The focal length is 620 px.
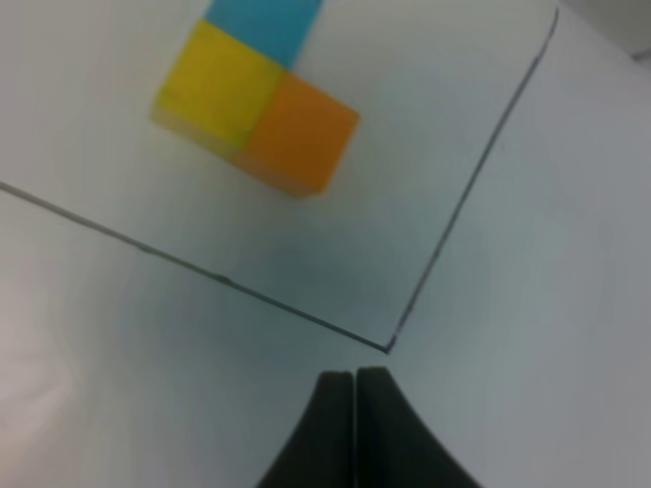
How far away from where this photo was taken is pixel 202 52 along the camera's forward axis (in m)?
0.246

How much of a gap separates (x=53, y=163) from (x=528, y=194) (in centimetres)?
23.4

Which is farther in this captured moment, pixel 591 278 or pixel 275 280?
pixel 591 278

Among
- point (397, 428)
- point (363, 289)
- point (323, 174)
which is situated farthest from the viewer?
point (363, 289)

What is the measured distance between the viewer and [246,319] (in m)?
0.297

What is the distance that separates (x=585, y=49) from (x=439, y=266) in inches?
5.78

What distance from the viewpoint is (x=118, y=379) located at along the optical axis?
0.281 meters

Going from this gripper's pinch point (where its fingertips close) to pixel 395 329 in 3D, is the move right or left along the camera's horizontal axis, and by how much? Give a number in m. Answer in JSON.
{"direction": "right", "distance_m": 0.031}

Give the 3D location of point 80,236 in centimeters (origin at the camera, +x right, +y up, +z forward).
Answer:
(-10.9, 0.4, 27.6)

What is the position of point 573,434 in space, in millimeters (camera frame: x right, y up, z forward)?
(135, -104, 343)

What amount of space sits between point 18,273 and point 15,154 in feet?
0.168

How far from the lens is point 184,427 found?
0.950 ft

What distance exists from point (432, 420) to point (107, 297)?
0.557 feet

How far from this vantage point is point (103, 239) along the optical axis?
27.9cm

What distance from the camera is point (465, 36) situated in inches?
12.57

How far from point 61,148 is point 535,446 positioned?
280 mm

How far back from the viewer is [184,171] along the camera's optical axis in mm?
288

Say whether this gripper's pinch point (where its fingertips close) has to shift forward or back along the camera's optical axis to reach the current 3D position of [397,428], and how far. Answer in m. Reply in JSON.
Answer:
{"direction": "back", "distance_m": 0.028}

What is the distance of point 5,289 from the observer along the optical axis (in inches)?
10.50

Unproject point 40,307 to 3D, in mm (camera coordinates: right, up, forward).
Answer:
(-125, -27, 271)

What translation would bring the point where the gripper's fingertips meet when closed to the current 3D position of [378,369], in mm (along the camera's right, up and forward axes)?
(23, -32, 190)

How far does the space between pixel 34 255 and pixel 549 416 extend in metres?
0.271

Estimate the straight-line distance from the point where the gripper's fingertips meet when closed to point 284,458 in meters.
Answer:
0.035

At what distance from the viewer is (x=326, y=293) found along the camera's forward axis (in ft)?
0.987

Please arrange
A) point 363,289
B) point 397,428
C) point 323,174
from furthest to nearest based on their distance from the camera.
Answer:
point 363,289
point 323,174
point 397,428

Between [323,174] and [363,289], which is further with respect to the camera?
[363,289]
